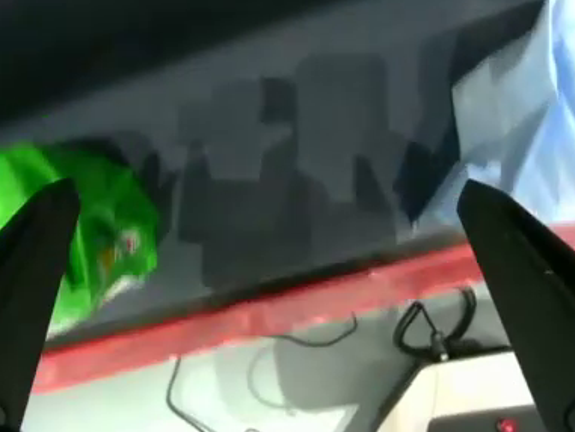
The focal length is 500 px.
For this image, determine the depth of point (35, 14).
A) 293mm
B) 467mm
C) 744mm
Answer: A
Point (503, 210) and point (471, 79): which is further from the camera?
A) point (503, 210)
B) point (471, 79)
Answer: B
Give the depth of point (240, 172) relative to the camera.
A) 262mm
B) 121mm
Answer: A
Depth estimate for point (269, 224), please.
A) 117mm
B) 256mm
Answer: B
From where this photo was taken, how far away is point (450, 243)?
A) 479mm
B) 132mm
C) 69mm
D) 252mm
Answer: D
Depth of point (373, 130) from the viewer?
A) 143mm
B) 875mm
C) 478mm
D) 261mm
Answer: D
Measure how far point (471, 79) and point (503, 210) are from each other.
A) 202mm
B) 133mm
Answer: B
